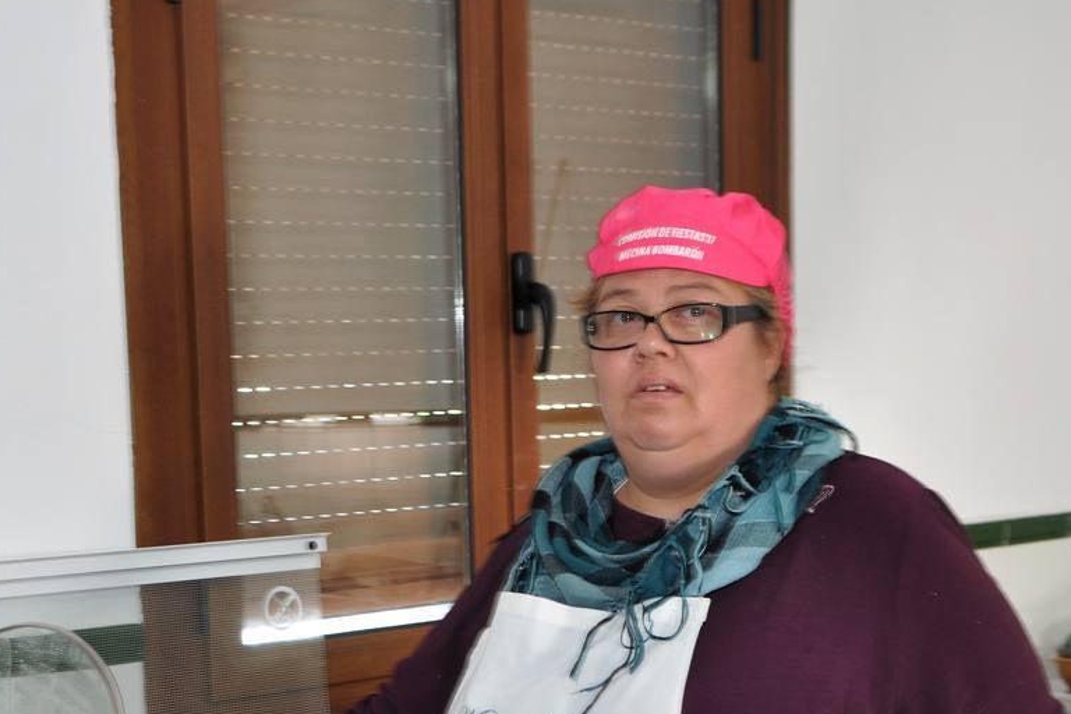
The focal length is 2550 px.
Please report the distance between the lens and the pink cap. Report lengths in cm. 195
What is the distance between the teal plaid scarf at pixel column 686, row 544 and the eyeglasses at pixel column 668, row 322, measured point to point? Report lengths in cm. 18
What's the front-to-back distance from the eyeglasses at pixel column 668, row 322 to the spot at column 427, row 402, relative to the camera? Report lengths in cm. 82
the depth at the teal plaid scarf? Report lengths in cm. 192
Could you check which is nearer to the camera, the spot at column 57, row 578 or the spot at column 710, row 552? spot at column 710, row 552
